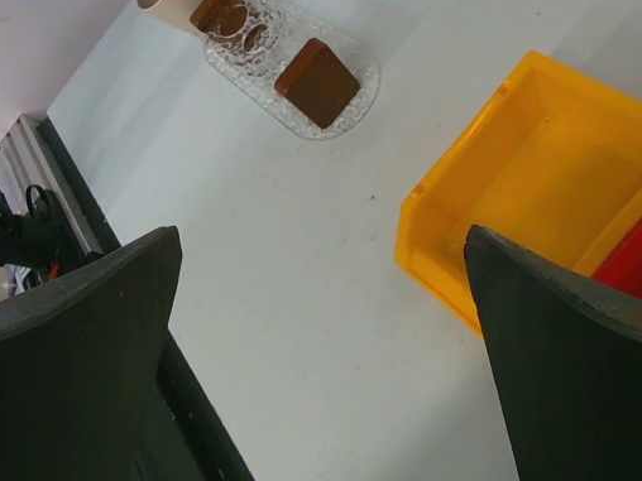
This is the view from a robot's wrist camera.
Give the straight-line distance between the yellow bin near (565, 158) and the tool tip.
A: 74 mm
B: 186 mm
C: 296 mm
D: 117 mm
C
